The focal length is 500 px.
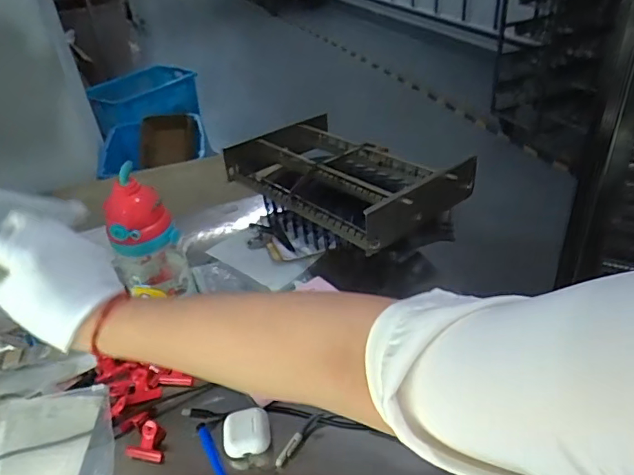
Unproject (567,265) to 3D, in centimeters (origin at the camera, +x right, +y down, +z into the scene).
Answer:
(71.1, 8.0, 141.7)

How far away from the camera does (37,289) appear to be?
1.331 ft

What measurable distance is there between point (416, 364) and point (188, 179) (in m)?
1.36

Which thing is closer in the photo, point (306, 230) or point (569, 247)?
point (306, 230)

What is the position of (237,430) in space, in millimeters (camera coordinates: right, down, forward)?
(-78, 189, 490)

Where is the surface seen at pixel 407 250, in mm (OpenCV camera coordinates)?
(129, 19, 718)

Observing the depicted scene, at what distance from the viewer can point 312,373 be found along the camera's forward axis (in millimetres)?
364

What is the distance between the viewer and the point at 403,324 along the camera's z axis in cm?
31.2

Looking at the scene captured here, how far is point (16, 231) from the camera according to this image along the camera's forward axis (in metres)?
0.42

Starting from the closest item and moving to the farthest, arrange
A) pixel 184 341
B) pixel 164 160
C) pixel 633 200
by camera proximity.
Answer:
pixel 184 341
pixel 633 200
pixel 164 160

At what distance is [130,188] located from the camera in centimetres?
52.8

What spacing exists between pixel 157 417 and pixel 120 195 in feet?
0.79

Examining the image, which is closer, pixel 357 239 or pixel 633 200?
pixel 357 239

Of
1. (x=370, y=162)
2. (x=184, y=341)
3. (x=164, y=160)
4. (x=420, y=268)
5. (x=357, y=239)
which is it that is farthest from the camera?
(x=164, y=160)

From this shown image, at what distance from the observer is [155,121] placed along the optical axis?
252.3 cm

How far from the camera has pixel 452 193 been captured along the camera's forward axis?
25.91 inches

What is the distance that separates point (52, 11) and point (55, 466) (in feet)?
7.06

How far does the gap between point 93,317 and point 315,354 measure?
0.19 m

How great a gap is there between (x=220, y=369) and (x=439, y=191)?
0.37 m

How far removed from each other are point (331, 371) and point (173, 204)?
1.30m

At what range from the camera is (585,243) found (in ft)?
4.19

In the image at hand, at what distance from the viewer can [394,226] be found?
0.62m

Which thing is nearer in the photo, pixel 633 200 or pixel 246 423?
pixel 246 423
